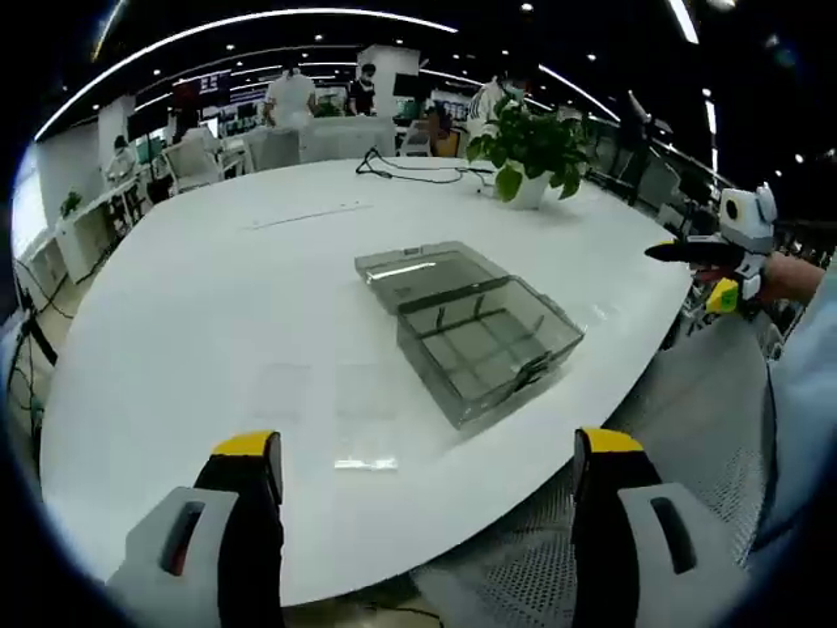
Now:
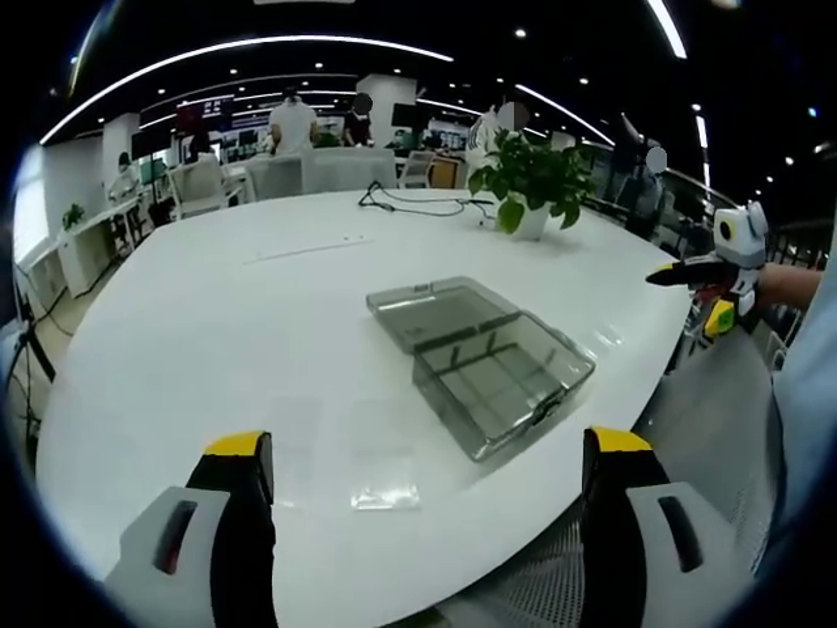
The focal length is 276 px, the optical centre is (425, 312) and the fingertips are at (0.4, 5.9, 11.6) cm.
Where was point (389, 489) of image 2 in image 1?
[371, 454]
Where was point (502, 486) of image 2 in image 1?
[484, 453]
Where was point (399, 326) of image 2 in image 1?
[386, 287]
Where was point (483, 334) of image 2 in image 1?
[470, 297]
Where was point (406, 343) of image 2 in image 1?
[391, 304]
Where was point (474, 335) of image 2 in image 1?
[460, 298]
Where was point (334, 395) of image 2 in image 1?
[318, 359]
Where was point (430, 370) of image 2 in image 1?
[414, 333]
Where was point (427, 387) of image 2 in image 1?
[410, 350]
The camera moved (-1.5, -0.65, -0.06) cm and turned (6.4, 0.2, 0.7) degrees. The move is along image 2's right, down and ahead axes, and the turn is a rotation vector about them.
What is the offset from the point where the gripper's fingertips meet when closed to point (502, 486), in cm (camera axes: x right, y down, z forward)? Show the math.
In image 1: (484, 453)
Lens distortion: too large to triangulate
Depth ~ 18.6 cm
Right of the camera ~ 6.3 cm
Down from the camera ~ 14.1 cm
Offset = (right, down, depth) - fingertips = (6.3, 14.1, 18.6) - (0.4, 5.9, 11.6) = (5.9, 8.2, 7.0) cm
If I closed now, would that point be between the fingertips? no
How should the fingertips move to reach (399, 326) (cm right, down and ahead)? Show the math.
In image 1: (386, 287)
Lens distortion: small
With the camera's turn undone = (386, 287) rotated by (-6.4, -0.2, -0.7) degrees = (385, 318)
Shift in x = 385 - 399 = -14 px
Pixels from centre = 385 - 425 = -40 px
Depth = (focal length * move right - pixels from centre * move ahead) / shift = (276 * (-1.5) - (-40) * (-0.06)) / (-14) = (-414 - 2.4) / (-14) = -416.4 / (-14) = 29.7 cm
Right of the camera = (x - centre x) * depth / focal length = (399 - 425) * 29.7 / 276 = -2.8 cm
Down from the camera = (y - centre y) * depth / focal length = (326 - 312) * 29.7 / 276 = 1.5 cm
Offset = (right, down, depth) - fingertips = (-2.8, 1.5, 29.7) - (0.4, 5.9, 11.6) = (-3.2, -4.4, 18.1) cm
If I closed now, would that point be between the fingertips? no
